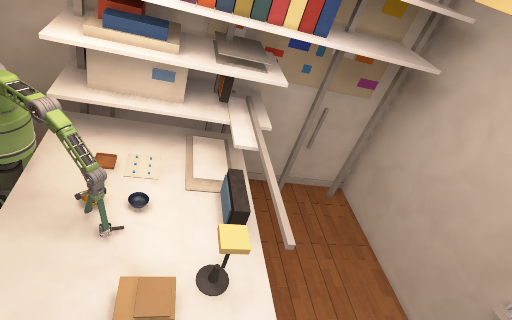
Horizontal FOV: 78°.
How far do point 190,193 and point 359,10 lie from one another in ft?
5.930

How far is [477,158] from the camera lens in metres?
2.258

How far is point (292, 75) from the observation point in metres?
2.776

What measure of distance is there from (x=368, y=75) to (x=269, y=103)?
947 mm

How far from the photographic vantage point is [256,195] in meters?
3.340

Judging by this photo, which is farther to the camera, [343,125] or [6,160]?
[343,125]

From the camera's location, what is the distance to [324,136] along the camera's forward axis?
3.308 meters

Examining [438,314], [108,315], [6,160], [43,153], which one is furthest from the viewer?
[438,314]

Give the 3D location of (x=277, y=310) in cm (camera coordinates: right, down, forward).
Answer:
(16.5, 115.5, 241.0)

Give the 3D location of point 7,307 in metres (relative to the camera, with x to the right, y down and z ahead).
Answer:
(-1.041, 0.618, 1.316)

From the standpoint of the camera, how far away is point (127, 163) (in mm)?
2146

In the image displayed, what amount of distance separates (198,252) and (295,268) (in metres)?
1.265

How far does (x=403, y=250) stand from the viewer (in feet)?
9.225

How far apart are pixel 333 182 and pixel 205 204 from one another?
1.932 metres

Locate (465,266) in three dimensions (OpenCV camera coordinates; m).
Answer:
(1.501, 0.763, 2.251)

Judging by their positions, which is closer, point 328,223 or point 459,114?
point 459,114

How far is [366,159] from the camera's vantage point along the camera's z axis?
345.8 cm

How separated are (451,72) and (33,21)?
318.0 cm

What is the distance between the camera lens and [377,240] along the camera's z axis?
314.5 cm

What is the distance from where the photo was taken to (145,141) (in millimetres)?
2390

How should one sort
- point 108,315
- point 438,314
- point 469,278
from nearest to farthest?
1. point 108,315
2. point 469,278
3. point 438,314

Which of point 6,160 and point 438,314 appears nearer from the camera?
point 6,160

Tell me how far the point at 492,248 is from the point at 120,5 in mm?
2856
